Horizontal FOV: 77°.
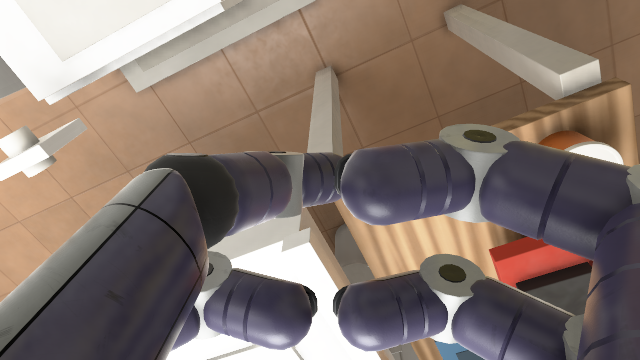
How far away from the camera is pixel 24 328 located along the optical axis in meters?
0.061

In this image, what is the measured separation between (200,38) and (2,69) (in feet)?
1.827

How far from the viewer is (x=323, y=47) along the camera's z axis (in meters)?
1.368

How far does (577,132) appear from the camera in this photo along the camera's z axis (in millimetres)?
645

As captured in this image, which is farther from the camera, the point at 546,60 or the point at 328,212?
the point at 328,212

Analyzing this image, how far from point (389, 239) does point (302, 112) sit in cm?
82.9

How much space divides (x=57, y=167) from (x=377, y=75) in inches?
51.86

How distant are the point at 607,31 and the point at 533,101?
30.0cm

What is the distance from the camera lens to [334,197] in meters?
0.189

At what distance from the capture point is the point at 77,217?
5.715ft

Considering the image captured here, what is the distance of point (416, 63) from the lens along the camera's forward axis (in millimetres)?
1388

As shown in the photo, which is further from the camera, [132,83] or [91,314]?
[132,83]

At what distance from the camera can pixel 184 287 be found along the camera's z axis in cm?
8.6

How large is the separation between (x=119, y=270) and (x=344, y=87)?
1409 millimetres

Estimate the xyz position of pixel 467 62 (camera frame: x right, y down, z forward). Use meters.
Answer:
(0.508, -0.405, 1.383)

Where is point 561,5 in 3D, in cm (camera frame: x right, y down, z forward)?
(77.5, -56.0, 128.9)

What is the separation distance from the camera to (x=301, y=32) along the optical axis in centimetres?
134.5

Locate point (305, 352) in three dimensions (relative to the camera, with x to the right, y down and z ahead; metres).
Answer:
(-0.028, 0.336, 0.781)

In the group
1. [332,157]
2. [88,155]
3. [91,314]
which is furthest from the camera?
[88,155]

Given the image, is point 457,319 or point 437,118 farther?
point 437,118

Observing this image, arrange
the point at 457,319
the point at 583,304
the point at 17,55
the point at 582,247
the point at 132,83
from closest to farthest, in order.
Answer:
the point at 582,247
the point at 457,319
the point at 583,304
the point at 17,55
the point at 132,83

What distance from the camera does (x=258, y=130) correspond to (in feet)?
4.999

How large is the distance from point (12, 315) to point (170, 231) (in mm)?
32
